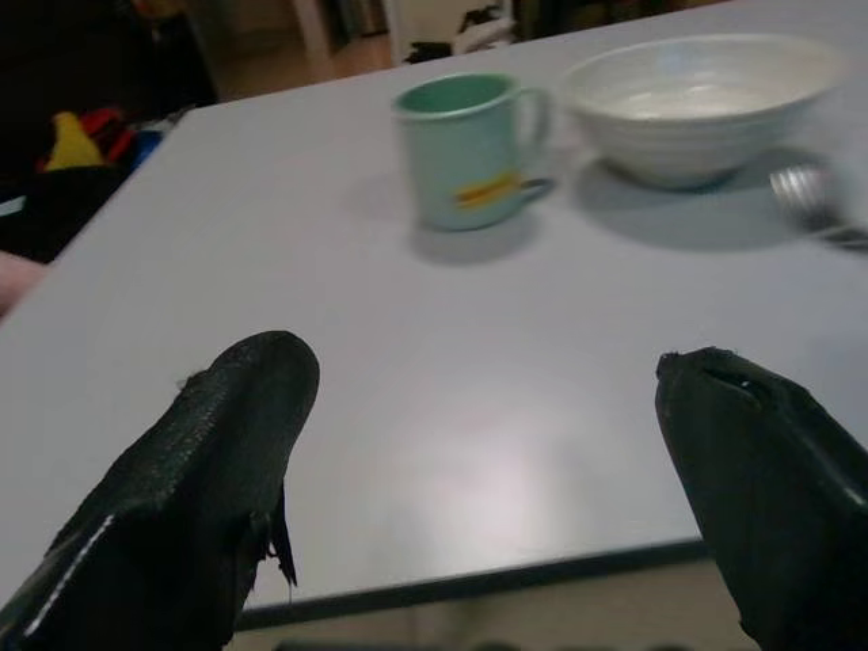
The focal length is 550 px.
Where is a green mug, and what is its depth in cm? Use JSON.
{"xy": [468, 162], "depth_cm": 34.7}
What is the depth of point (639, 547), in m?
0.20
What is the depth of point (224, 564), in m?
0.07
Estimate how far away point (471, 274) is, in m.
0.34
